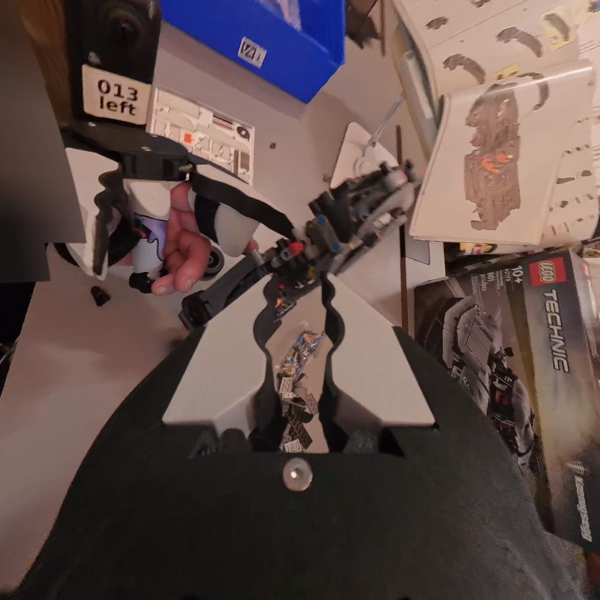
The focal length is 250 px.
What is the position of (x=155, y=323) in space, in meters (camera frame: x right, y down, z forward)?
(-0.181, 0.029, 0.317)

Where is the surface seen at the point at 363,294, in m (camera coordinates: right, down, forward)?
(0.128, -0.011, 0.507)

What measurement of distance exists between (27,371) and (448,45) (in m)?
0.671

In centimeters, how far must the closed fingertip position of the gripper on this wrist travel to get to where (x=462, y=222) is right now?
38.7

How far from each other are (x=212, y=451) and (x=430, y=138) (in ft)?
1.649

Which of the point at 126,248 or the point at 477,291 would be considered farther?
the point at 477,291

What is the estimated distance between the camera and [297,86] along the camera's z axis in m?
0.475

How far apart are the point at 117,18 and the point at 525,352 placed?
566mm

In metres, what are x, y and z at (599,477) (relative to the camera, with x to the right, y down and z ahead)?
(0.359, 0.212, 0.301)

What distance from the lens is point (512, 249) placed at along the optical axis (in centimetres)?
42.3

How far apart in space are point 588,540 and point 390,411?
0.471 metres

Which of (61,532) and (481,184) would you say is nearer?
(61,532)

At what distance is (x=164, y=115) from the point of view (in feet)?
1.198

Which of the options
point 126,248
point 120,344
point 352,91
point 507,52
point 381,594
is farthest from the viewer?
point 352,91

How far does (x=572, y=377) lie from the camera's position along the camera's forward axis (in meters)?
0.339

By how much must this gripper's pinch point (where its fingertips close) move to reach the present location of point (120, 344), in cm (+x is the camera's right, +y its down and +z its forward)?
(-21.1, 6.7, 14.3)

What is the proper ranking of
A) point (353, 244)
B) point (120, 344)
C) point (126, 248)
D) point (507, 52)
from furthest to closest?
1. point (507, 52)
2. point (120, 344)
3. point (126, 248)
4. point (353, 244)

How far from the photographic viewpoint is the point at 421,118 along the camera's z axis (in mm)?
402

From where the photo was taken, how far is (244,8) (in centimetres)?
36.2

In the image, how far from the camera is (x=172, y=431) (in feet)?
0.198

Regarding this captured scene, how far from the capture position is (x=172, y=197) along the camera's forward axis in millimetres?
209

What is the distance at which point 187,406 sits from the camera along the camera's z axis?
6.6 cm

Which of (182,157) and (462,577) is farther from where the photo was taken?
(182,157)

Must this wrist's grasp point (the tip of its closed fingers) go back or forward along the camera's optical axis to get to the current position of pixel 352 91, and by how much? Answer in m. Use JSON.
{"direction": "forward", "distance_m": 0.447}

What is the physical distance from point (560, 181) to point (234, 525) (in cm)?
57.1

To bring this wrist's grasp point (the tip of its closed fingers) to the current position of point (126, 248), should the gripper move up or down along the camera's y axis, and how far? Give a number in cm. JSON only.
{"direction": "up", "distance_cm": 2.1}

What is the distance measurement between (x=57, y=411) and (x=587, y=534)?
61.6 cm
